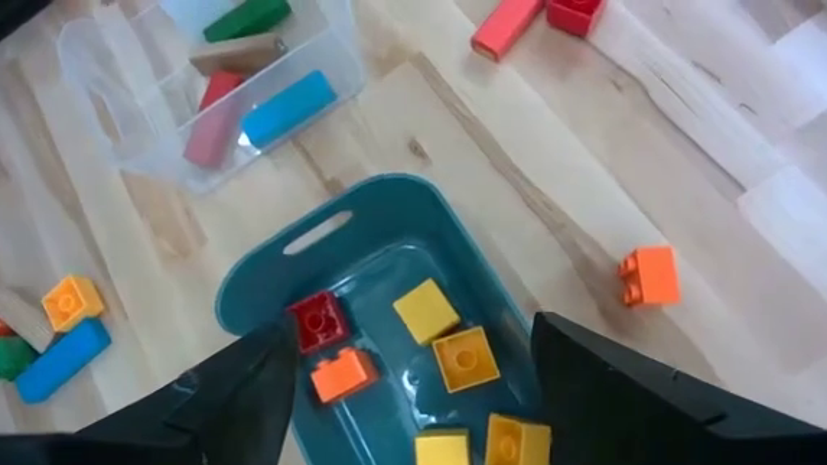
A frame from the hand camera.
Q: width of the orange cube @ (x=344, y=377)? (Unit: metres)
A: Looks like 0.024 metres.
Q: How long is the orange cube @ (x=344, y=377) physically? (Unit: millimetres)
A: 40 millimetres end to end.
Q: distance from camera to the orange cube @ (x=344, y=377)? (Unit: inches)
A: 11.2 inches or so.
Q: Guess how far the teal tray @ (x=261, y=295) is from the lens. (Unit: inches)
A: Somewhere near 11.5 inches.
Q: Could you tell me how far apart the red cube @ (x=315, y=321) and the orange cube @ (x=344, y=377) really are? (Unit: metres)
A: 0.046 metres or so.
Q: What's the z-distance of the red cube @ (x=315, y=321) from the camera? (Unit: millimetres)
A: About 312 millimetres.
